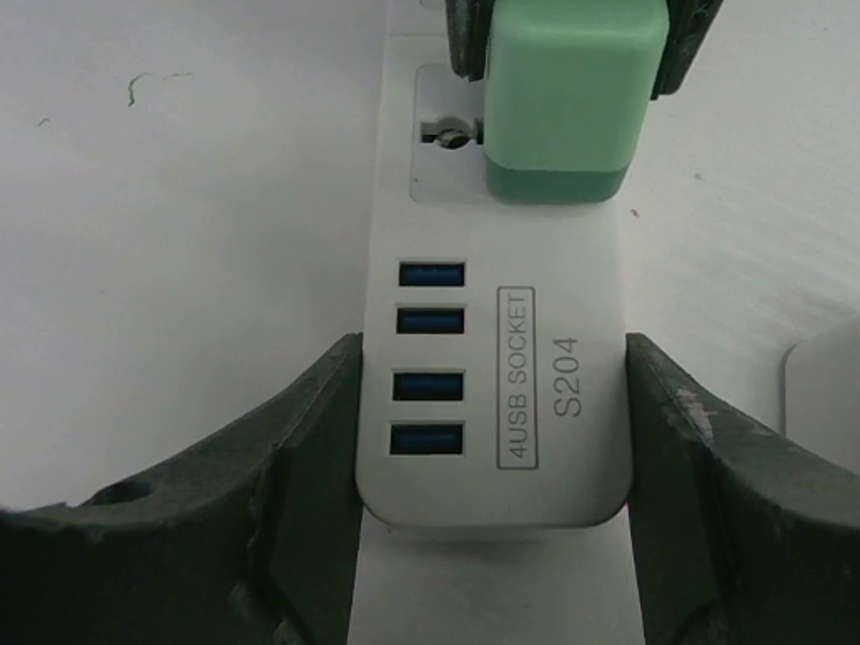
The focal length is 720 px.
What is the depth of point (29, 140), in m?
0.185
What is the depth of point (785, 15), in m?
0.212
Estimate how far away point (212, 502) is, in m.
0.069
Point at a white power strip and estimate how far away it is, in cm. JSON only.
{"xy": [494, 414], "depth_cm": 12.6}
